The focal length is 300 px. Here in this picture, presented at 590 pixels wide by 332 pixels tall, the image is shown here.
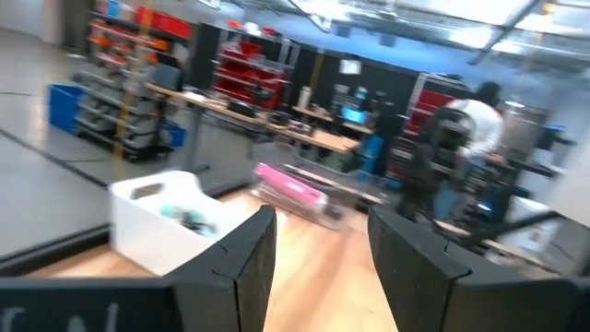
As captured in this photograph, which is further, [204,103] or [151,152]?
[151,152]

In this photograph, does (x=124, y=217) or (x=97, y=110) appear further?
(x=97, y=110)

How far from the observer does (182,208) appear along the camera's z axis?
1.545 feet

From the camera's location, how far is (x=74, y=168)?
8.173 ft

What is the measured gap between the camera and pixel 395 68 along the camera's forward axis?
4542 millimetres

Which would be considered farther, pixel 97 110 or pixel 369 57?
pixel 369 57

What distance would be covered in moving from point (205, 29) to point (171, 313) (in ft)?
17.537

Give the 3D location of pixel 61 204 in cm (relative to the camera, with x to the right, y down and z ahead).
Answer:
(-156.7, 23.4, 195.9)

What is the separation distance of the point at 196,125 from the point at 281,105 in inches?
87.52

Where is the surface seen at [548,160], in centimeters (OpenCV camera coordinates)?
(308.5, -9.9, 363.3)

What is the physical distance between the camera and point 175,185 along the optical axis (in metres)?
0.464

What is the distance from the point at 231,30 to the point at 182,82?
269.3 centimetres

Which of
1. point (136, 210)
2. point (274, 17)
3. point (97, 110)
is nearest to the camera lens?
point (136, 210)

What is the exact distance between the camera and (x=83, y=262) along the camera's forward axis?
0.344 meters

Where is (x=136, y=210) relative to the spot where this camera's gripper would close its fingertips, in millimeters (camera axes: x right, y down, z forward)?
(-196, 29, 233)

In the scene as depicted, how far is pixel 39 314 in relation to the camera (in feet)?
0.117

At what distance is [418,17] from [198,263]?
5.261 m

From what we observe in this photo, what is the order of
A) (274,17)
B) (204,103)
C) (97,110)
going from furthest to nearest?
(274,17) → (97,110) → (204,103)

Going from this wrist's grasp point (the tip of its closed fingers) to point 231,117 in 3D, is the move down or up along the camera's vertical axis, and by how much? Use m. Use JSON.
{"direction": "up", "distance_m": 0.441}

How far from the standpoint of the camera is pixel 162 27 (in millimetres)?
2828

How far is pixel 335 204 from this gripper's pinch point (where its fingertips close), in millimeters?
553

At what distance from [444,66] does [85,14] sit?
18.719 feet

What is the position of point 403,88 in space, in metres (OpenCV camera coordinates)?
(1.615, -1.234, 4.539)

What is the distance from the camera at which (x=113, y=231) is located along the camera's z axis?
37.0 centimetres

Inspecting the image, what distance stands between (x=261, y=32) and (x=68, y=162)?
3.591 meters

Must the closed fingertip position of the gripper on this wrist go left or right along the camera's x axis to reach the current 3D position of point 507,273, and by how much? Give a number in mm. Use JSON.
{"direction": "right", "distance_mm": 33}

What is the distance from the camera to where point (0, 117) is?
3.054 meters
